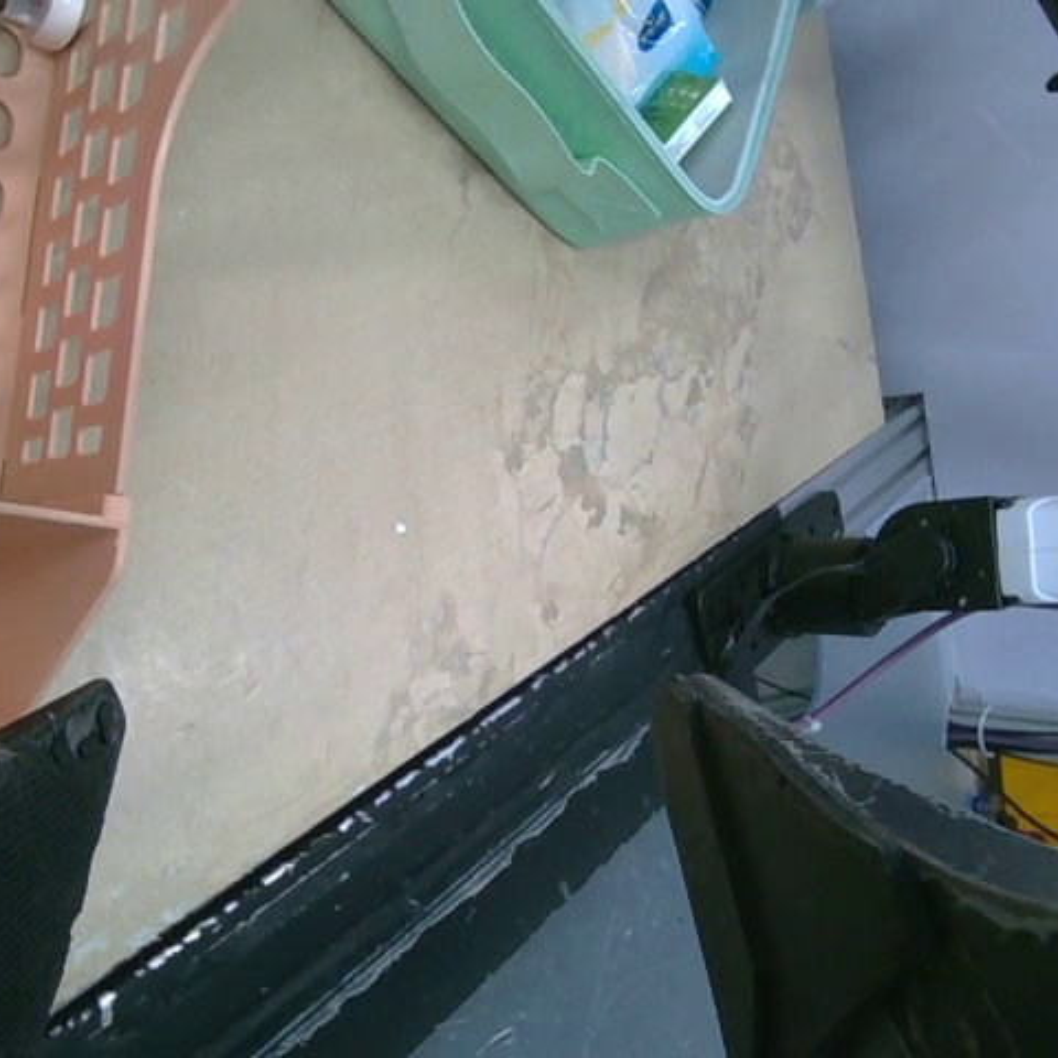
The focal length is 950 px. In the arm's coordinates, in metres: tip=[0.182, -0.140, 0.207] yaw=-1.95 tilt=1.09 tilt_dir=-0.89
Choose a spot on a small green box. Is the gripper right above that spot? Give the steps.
Small green box: pixel (490, 56)
Spot straight below the gripper: (43, 650)
Offset right in the picture: about 0.156 m
Offset up in the picture: about 0.224 m
Picture right, in the arm's axes = (cos(yaw), sin(yaw)) = (cos(-1.95), sin(-1.95)) = (-0.370, -0.929)
Picture up, in the arm's axes = (-sin(yaw), cos(yaw)) = (0.929, -0.370)
Move = offset right * picture right + offset up * picture up = 0.156 * (-0.370, -0.929) + 0.224 * (0.929, -0.370) = (0.150, -0.228) m
New position = tip + move = (0.182, -0.140) + (0.150, -0.228) = (0.332, -0.368) m
Distance to move = sqrt(0.150^2 + (-0.228)^2) = 0.273 m
Lined up (within 0.02 m)? 0.273 >= 0.02, so no
